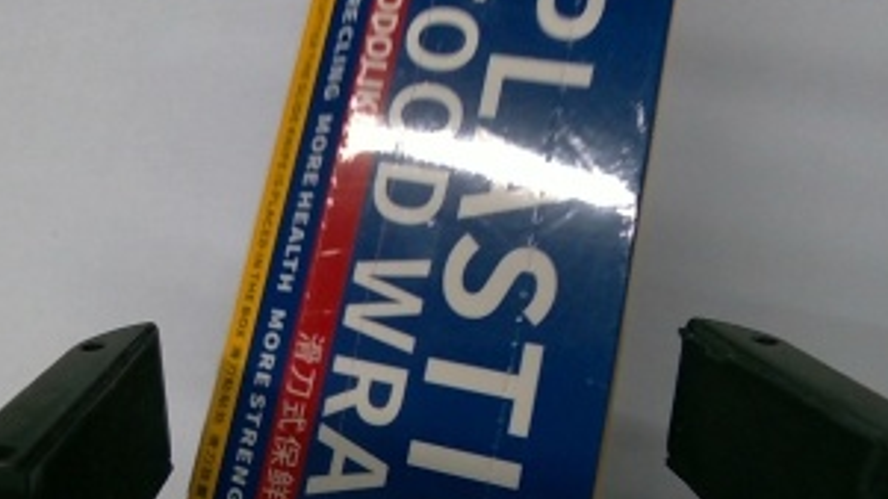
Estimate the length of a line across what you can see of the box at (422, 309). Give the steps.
Real size ≈ 4.9 cm
Edges: (242, 279), (617, 342)
Size in pixels = √((617 - 242)² + (342 - 279)²) = 380 px
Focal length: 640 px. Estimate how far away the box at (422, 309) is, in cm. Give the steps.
Depth = focal length · real size / size in pixels = 640 · 4.9 / 380 = 8.3 cm
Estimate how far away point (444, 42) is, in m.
0.09
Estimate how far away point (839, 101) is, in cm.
13.1
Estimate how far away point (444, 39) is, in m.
0.09
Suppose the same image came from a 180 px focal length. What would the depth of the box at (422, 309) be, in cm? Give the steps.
Depth = focal length · real size / size in pixels = 180 · 4.9 / 380 = 2.3 cm
